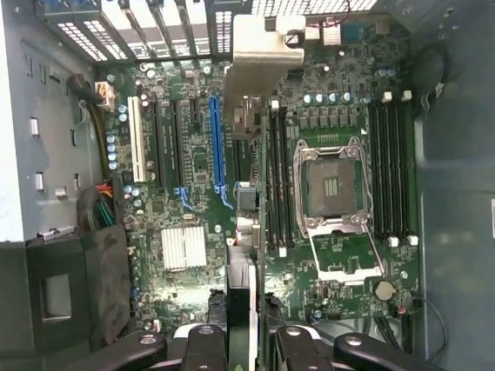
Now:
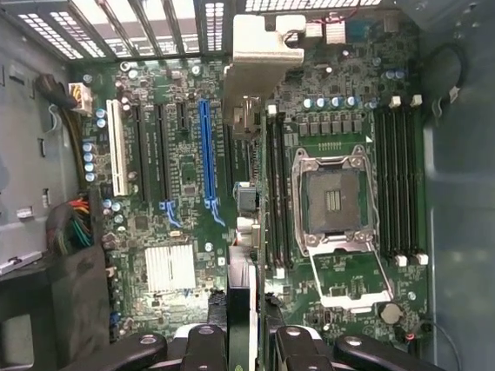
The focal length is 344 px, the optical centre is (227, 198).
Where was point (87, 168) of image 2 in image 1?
[110, 157]
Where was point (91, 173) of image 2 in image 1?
[114, 162]
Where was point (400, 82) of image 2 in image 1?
[392, 79]
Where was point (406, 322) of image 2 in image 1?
[399, 299]
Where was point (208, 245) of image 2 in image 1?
[217, 227]
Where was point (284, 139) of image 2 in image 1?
[286, 131]
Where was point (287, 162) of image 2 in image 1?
[289, 152]
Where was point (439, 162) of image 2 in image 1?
[428, 152]
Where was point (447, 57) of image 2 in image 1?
[433, 56]
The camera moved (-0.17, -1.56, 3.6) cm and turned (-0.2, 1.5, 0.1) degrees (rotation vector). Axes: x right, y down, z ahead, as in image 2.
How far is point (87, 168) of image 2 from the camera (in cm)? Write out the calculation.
Match in image 1: (110, 157)
Lens distortion: small
Corrected for the turn = (110, 157) rotated by (0.2, -1.5, -0.1) degrees = (100, 156)
Parallax in x = 100 - 87 = 13 px
Pixels from centre = 100 - 227 = -127 px
Depth = (focal length * move right - pixels from centre * move ahead) / parallax = (344 * (-0.17) - (-127) * 3.6) / 13 = (-58.48 - (-457.2)) / 13 = 398.72 / 13 = 30.7 cm
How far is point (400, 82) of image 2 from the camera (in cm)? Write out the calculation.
Match in image 1: (392, 79)
Lens distortion: small
Corrected for the turn = (392, 79) rotated by (0.2, -1.5, -0.1) degrees = (381, 79)
Parallax in x = 381 - 400 = -19 px
Pixels from centre = 381 - 227 = 154 px
Depth = (focal length * move right - pixels from centre * move ahead) / parallax = (344 * (-0.17) - 154 * 3.6) / (-19) = (-58.48 - 554.4) / (-19) = -612.88 / (-19) = 32.3 cm
